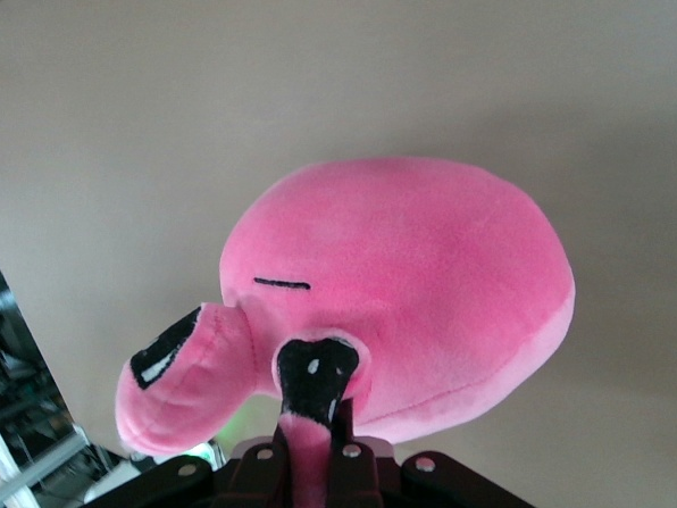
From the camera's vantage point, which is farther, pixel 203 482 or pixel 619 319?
pixel 619 319

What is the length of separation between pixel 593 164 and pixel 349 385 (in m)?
0.391

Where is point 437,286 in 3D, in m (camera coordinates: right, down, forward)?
(0.049, 0.016, 0.216)

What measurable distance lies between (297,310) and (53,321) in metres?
1.338

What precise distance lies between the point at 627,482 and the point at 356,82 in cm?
59.2

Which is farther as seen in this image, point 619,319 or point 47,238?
point 47,238

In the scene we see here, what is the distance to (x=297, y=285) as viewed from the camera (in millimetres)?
218

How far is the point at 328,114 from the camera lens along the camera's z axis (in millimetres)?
557

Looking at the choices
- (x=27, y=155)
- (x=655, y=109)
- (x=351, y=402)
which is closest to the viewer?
(x=351, y=402)

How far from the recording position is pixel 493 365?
204 mm

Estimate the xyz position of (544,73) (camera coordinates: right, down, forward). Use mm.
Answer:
(199, -175, 418)

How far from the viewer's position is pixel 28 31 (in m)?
0.818

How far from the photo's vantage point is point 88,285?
1076 millimetres

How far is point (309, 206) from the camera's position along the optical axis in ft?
0.779

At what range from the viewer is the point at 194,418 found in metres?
0.201

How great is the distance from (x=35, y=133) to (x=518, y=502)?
3.711ft

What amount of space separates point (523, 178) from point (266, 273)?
1.142 ft

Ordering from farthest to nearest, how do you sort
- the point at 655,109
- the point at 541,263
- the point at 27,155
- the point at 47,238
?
the point at 47,238, the point at 27,155, the point at 655,109, the point at 541,263

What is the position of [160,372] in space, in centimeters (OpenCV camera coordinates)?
(-8.1, 5.4, 20.2)

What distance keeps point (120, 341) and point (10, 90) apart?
0.602m

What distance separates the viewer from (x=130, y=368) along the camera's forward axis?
8.35 inches

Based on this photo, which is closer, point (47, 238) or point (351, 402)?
point (351, 402)

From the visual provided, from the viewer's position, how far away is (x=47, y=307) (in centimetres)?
126.2
